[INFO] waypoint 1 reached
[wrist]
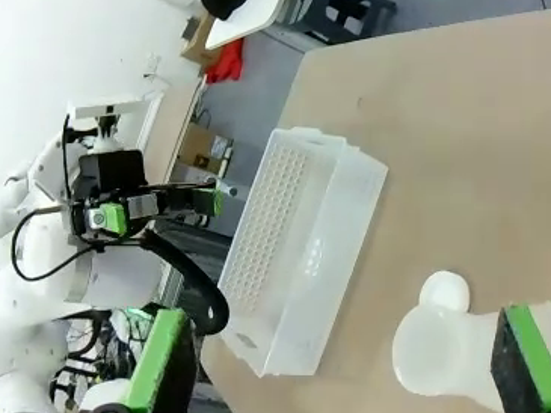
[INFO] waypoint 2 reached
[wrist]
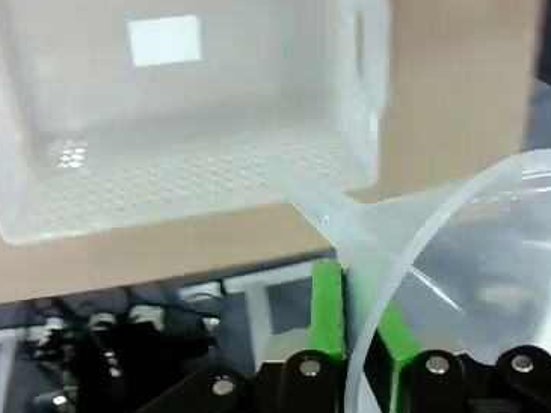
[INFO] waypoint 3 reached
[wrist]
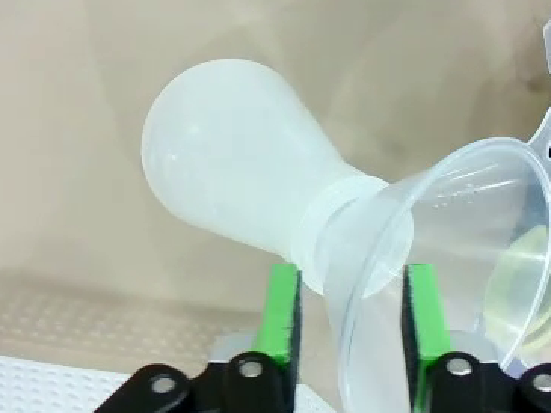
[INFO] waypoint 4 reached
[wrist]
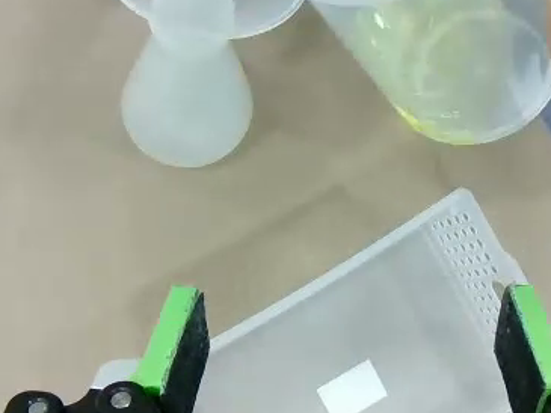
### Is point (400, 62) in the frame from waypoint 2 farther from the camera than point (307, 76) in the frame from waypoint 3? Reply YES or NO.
YES

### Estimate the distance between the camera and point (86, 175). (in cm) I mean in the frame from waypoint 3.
31 centimeters

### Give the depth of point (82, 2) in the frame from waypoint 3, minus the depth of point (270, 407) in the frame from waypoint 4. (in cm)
-14 centimeters

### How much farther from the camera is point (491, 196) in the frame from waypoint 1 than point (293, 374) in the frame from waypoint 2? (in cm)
37 centimeters

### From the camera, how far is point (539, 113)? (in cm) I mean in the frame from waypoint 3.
44 centimeters

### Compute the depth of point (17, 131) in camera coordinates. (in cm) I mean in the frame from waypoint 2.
42 centimeters

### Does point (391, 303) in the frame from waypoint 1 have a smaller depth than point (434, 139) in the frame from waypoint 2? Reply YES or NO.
NO

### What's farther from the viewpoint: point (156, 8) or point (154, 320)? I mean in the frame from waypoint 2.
point (154, 320)

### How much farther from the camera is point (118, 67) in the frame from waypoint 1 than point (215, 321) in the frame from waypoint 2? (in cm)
205 centimeters

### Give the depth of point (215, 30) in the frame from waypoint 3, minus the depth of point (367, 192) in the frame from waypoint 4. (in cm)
-15 centimeters

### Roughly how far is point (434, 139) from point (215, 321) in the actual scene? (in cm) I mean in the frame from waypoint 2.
163 centimeters

